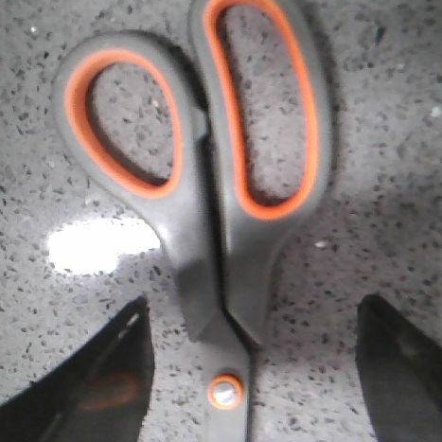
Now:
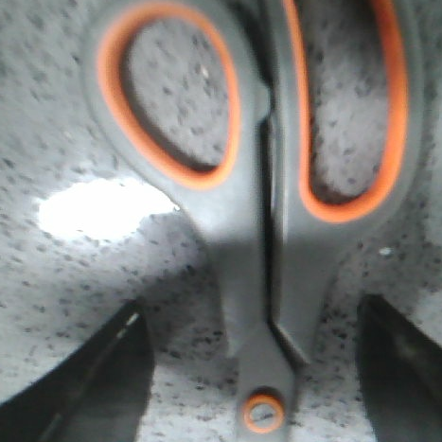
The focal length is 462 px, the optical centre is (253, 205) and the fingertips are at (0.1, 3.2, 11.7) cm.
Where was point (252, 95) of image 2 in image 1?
[191, 118]
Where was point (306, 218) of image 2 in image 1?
[243, 216]
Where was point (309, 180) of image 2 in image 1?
[244, 185]
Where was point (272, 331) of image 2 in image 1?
[227, 318]
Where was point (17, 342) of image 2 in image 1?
[15, 340]
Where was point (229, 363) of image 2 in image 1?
[196, 351]
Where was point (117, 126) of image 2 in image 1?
[84, 151]
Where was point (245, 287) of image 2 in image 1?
[199, 280]
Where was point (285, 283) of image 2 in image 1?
[232, 275]
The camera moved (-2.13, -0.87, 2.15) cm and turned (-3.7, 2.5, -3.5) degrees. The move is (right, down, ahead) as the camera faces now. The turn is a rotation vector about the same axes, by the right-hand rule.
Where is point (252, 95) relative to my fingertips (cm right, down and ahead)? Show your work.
In image 1: (191, 118)
Lens distortion: small
Without the rotation = (191, 118) rotated by (3.7, -2.5, 3.5) degrees = (176, 82)
Shift in x = 176 − 252 = -76 px
Pixels from centre = 176 − 253 = -77 px
Depth = (focal length × move right − pixels from centre × move ahead) ÷ shift = (462 × (-2.13) − (-77) × 2.15) ÷ (-76) = (-984.06 − (-165.55)) ÷ (-76) = -818.51 ÷ (-76) = 10.8 cm
Right of the camera = (x − centre x) × depth ÷ focal length = (252 − 253) × 10.8 ÷ 462 = 0.0 cm
Down from the camera = (y − centre y) × depth ÷ focal length = (95 − 205) × 10.8 ÷ 462 = -2.6 cm
From the fingertips = (right, down, depth) − fingertips = (0.0, -2.6, 10.8) − (0.1, 3.2, 11.7) = (-0.1, -5.8, -0.9) cm
Is that point where the fingertips would close? no
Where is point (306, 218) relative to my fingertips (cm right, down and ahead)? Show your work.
In image 1: (243, 216)
Lens distortion: small
Without the rotation = (243, 216) rotated by (3.7, -2.5, 3.5) degrees = (223, 185)
Shift in x = 223 − 306 = -83 px
Pixels from centre = 223 − 253 = -30 px
Depth = (focal length × move right − pixels from centre × move ahead) ÷ shift = (462 × (-2.13) − (-30) × 2.15) ÷ (-83) = (-984.06 − (-64.5)) ÷ (-83) = -919.56 ÷ (-83) = 11.1 cm
Right of the camera = (x − centre x) × depth ÷ focal length = (306 − 253) × 11.1 ÷ 462 = 1.3 cm
Down from the camera = (y − centre y) × depth ÷ focal length = (218 − 205) × 11.1 ÷ 462 = 0.3 cm
From the fingertips = (right, down, depth) − fingertips = (1.3, 0.3, 11.1) − (0.1, 3.2, 11.7) = (1.2, -2.9, -0.6) cm
Is that point where the fingertips would close? no
